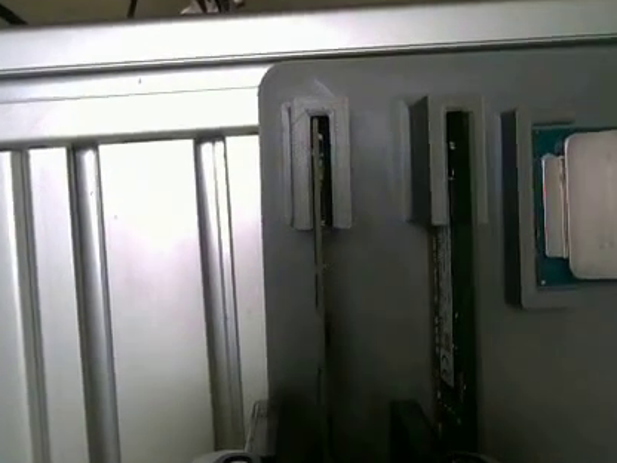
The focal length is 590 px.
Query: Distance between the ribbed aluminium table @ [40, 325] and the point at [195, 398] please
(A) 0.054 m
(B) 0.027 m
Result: A
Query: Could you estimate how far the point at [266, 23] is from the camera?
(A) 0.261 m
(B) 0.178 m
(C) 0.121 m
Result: B
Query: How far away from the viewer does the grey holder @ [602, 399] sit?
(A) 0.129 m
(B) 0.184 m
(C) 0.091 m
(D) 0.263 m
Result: B
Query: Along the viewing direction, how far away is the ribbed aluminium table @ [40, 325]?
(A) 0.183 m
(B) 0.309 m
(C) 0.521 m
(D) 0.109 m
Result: A
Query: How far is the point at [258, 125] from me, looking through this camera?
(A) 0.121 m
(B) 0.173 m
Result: B
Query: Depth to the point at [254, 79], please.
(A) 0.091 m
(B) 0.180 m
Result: B
